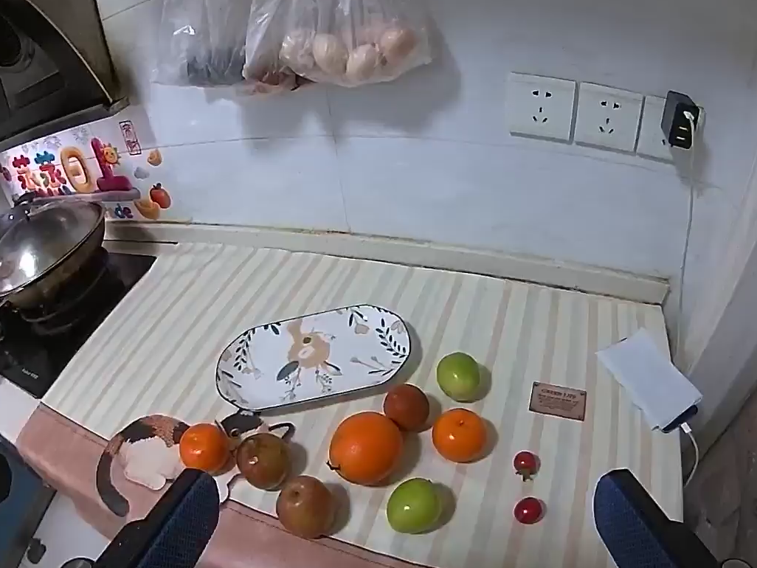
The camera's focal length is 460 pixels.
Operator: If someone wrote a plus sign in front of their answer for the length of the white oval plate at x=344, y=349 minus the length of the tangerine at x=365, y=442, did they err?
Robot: no
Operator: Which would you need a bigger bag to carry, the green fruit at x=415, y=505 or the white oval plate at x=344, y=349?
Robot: the white oval plate
